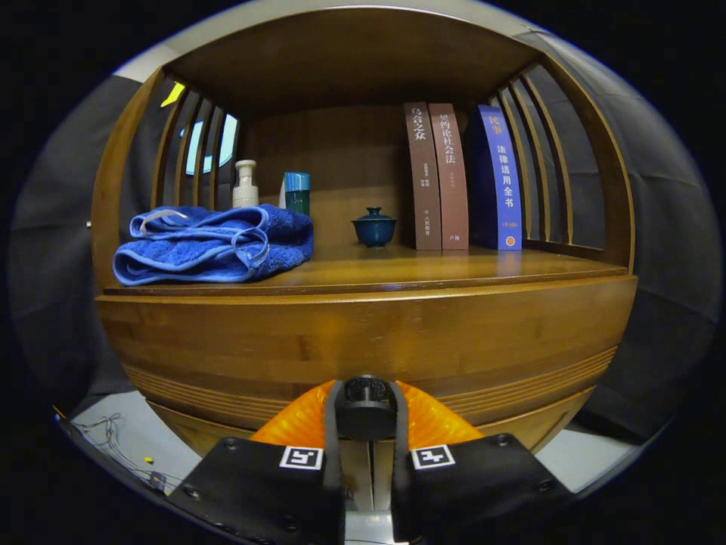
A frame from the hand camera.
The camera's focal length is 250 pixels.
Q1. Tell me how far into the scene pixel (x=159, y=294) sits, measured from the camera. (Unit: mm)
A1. 143 millimeters

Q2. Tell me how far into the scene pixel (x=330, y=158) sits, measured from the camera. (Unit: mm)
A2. 452 millimeters

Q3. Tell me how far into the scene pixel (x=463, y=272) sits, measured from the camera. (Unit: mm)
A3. 161 millimeters

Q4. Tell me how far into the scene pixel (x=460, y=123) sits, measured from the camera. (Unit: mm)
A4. 432 millimeters

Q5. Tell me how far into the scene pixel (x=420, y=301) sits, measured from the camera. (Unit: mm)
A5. 130 millimeters

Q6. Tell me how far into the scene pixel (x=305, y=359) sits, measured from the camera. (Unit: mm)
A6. 138 millimeters

